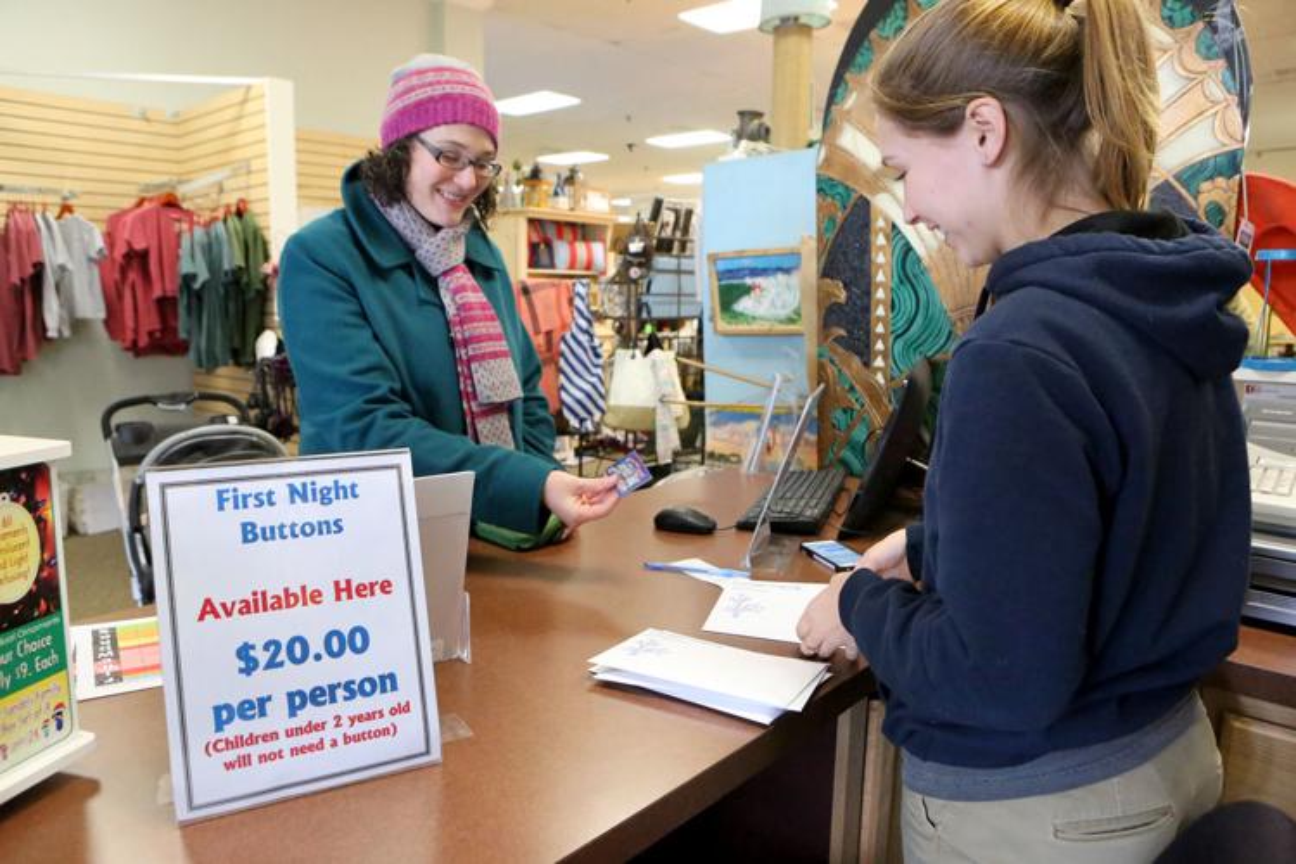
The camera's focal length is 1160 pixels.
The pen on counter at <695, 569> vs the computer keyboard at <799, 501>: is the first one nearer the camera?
yes

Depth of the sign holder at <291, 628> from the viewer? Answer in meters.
0.950 meters

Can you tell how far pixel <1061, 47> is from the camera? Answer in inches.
37.2 inches

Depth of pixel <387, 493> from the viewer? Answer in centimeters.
99.4 centimeters

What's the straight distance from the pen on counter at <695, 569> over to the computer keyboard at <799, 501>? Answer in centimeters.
34.4 centimeters

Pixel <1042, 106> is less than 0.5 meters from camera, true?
no

